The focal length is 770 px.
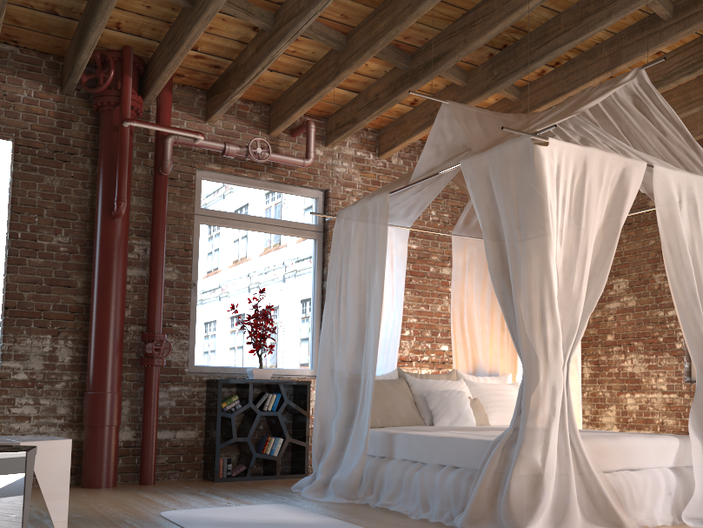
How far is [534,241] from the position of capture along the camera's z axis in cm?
399

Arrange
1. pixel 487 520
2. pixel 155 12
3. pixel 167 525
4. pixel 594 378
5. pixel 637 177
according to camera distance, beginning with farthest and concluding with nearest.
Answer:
pixel 594 378
pixel 155 12
pixel 637 177
pixel 167 525
pixel 487 520

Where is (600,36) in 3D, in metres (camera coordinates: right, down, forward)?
(1.91, -1.74, 5.98)

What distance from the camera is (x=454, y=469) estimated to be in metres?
4.37

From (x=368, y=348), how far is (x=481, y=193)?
4.80ft

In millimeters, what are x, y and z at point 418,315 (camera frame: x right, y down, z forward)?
(682, 522, 7762)

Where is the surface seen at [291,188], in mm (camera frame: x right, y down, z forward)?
(-563, -703, 7347)

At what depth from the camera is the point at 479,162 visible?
4.43 m

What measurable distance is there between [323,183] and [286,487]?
295 centimetres

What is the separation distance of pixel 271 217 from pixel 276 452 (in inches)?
85.4

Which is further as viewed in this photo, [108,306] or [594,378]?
[594,378]

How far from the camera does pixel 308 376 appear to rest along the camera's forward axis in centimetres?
718

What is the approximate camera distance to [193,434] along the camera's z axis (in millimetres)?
6482

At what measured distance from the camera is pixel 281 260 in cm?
721

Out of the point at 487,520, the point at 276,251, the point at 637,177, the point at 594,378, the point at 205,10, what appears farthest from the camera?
the point at 594,378

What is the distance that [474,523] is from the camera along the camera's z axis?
12.6 ft

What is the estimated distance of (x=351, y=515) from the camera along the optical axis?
14.8 feet

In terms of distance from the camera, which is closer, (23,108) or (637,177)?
(637,177)

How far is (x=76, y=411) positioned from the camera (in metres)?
6.07

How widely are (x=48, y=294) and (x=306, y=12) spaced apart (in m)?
2.92

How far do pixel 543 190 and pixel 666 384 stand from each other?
13.6 feet

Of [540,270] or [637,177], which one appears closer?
[540,270]

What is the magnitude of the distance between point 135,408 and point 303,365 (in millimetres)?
1588
